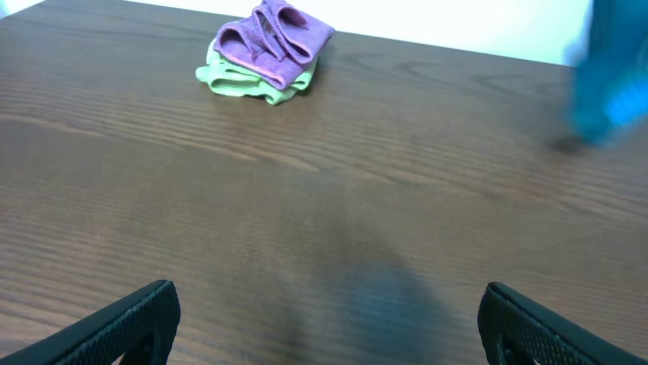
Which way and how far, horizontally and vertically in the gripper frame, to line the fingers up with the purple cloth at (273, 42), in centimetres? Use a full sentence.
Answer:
In the gripper's frame, pointing the fingers straight at the purple cloth at (273, 42) calls for a shift of 5.8 cm left and 5.2 cm up.
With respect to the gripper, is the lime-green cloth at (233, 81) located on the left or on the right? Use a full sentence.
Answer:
For alignment with the lime-green cloth at (233, 81), the direction of travel is left.
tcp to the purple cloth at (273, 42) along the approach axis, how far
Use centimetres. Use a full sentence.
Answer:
The approach depth from the fingertips to the purple cloth at (273, 42) is about 32.3 cm.
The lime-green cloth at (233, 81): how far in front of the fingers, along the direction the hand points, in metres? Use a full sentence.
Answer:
The gripper's remaining advance to be level with the lime-green cloth at (233, 81) is 0.320 m.
